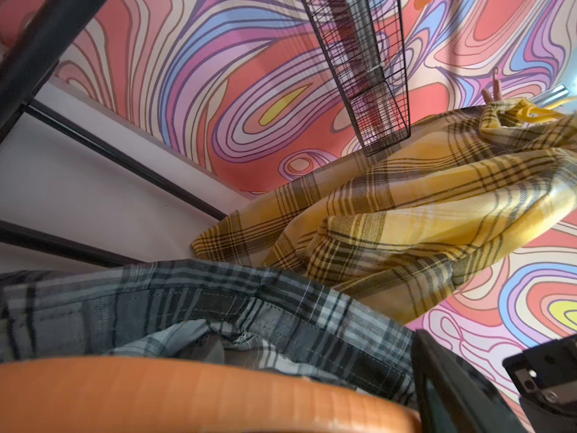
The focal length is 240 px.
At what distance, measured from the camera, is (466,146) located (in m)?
0.340

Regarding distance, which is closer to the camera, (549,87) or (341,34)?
(341,34)

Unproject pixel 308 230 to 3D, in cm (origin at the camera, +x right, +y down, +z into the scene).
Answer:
(3.3, 2.0, 38.2)

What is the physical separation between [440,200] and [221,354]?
11.13 inches

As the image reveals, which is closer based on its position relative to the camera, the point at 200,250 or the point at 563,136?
the point at 563,136

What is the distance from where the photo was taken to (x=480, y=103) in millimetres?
664

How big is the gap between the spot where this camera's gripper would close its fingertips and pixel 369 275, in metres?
0.183

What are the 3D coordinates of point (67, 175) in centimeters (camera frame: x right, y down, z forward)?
(-29.8, -5.2, 35.4)

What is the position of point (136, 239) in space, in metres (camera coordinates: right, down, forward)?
(-0.236, 0.034, 0.400)

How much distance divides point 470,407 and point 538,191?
24.6cm

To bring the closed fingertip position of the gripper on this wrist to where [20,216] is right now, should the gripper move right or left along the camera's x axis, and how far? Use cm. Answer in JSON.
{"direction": "left", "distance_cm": 30.8}

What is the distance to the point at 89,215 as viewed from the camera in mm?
358

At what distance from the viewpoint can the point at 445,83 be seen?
0.588m

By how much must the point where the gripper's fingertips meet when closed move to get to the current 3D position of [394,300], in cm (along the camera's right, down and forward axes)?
(10.8, 3.6, 15.9)

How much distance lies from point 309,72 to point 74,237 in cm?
47.5

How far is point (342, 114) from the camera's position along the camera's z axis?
0.615 meters

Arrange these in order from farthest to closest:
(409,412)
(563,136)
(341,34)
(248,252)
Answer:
(248,252)
(341,34)
(563,136)
(409,412)

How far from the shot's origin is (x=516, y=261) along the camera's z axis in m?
0.606

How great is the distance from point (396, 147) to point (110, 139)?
51.1 cm

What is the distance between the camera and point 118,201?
399 mm

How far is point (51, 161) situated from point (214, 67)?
0.927 feet

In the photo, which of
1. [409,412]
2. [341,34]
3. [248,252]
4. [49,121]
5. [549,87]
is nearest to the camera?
[409,412]

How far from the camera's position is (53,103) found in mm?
379

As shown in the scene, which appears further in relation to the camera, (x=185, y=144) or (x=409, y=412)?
(x=185, y=144)

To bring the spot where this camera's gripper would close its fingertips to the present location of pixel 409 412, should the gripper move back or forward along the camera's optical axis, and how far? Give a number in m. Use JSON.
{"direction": "back", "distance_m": 0.024}

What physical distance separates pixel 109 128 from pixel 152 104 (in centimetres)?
8.9

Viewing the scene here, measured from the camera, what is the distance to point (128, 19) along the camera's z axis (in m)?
0.378
